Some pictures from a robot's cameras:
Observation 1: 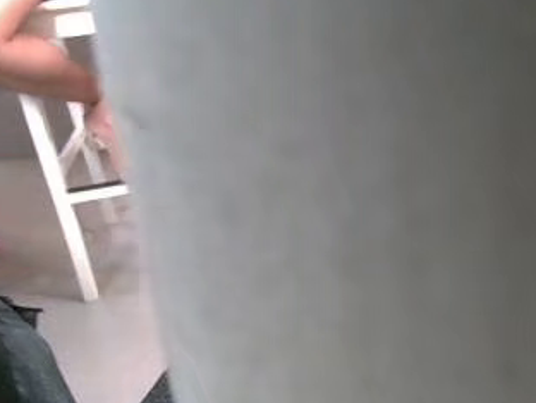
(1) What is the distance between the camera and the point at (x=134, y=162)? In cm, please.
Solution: From the viewpoint of this photo, the point at (x=134, y=162) is 5.7cm away.
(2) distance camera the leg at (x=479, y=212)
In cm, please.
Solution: The leg at (x=479, y=212) is at a depth of 4.4cm.
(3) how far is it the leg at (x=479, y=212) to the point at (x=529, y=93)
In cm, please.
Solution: From the leg at (x=479, y=212) to the point at (x=529, y=93) it is 0.8cm.
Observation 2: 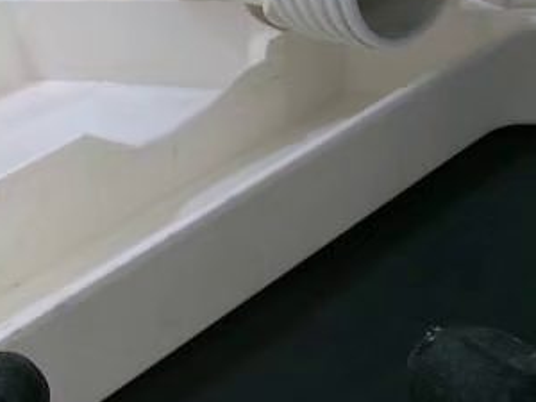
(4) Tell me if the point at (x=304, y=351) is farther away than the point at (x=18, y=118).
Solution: nope
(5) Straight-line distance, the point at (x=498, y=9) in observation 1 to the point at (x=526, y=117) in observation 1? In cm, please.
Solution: The vector from the point at (x=498, y=9) in observation 1 to the point at (x=526, y=117) in observation 1 has a length of 0.7cm.
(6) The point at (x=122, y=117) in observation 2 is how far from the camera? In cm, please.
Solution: From where the picture was taken, the point at (x=122, y=117) in observation 2 is about 24.7cm away.
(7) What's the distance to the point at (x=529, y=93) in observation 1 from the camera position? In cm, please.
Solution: The point at (x=529, y=93) in observation 1 lies at roughly 4.1cm from the camera.
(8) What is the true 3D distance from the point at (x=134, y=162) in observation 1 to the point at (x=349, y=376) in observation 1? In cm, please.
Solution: As the crow flies, the point at (x=134, y=162) in observation 1 to the point at (x=349, y=376) in observation 1 is 2.4cm.
